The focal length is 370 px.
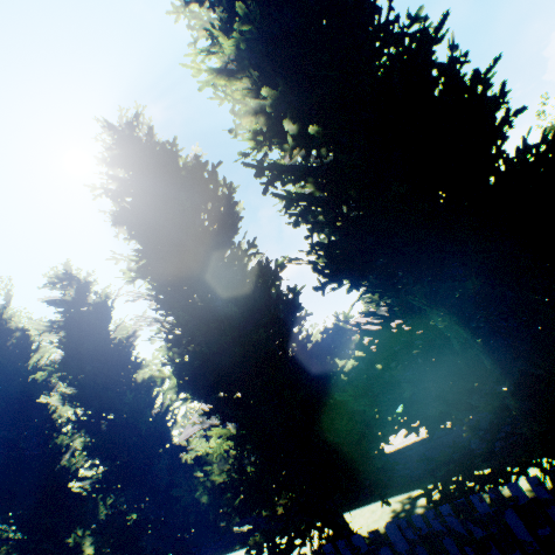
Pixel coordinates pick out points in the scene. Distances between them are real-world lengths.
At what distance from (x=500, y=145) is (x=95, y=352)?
10.7 metres

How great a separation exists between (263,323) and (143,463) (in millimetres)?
5402

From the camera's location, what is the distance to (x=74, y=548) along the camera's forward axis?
37.8ft

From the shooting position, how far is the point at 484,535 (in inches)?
148

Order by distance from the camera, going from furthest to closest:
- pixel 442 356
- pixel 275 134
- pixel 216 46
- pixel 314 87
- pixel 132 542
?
pixel 132 542
pixel 216 46
pixel 275 134
pixel 314 87
pixel 442 356

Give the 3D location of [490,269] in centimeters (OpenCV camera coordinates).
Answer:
(286, -10, 511)

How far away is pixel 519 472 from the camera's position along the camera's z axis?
508 cm

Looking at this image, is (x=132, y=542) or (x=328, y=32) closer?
(x=328, y=32)

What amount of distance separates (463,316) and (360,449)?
3420 mm

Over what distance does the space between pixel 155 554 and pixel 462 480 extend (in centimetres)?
829

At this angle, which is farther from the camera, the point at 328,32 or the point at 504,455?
the point at 328,32

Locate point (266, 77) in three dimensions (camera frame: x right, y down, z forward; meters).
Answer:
(-0.18, -3.29, 6.42)

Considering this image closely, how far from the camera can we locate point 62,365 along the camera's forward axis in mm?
10676

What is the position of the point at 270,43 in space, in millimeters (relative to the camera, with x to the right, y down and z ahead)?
(-113, -3470, 5828)

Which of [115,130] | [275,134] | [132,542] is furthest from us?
[115,130]

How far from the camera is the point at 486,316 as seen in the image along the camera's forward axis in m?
4.58

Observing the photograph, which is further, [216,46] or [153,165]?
[153,165]

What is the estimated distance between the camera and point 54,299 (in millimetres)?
11855

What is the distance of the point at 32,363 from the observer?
44.6 ft

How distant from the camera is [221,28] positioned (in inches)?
281

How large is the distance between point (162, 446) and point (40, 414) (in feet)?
23.8

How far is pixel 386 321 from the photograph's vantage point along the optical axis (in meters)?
4.76

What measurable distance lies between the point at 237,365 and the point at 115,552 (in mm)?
6020
